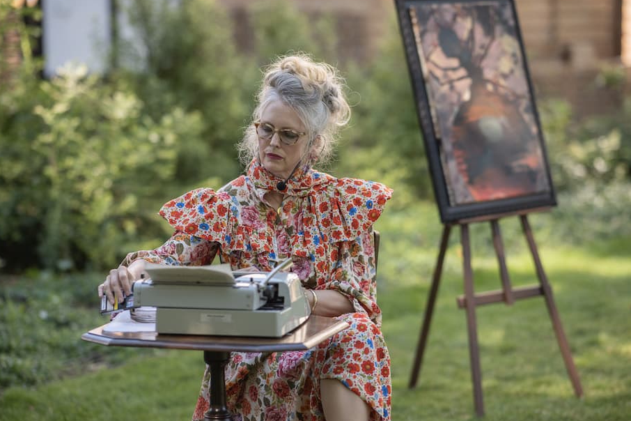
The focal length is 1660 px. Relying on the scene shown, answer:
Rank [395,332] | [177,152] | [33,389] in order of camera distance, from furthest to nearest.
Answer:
1. [177,152]
2. [395,332]
3. [33,389]

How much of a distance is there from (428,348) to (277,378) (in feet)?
15.9

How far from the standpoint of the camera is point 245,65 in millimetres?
18912

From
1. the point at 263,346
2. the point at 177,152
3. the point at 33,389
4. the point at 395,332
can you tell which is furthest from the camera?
the point at 177,152

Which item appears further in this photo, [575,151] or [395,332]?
[575,151]

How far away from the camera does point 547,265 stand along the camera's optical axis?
1395 centimetres

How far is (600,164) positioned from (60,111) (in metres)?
9.14

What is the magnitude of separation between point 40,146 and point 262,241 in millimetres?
7126

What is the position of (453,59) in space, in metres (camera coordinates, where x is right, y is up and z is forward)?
(0.65, 0.71, 7.84)

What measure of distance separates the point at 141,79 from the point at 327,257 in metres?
10.2

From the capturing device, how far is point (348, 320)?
501cm

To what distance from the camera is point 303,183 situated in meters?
5.51

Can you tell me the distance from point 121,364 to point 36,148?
10.7 feet

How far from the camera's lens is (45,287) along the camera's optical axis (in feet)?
36.7

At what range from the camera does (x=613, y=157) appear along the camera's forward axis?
19987mm

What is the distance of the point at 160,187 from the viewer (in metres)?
14.4

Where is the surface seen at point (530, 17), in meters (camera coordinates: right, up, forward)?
(3.17, 2.84, 24.46)

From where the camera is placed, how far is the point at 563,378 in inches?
335

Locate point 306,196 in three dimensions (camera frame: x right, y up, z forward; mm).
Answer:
(-32, 48, 5559)

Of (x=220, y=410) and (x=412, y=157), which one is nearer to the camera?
(x=220, y=410)

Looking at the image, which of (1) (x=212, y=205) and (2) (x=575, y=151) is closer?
(1) (x=212, y=205)

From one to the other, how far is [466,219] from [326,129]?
85.8 inches

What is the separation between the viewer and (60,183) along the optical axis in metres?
12.1
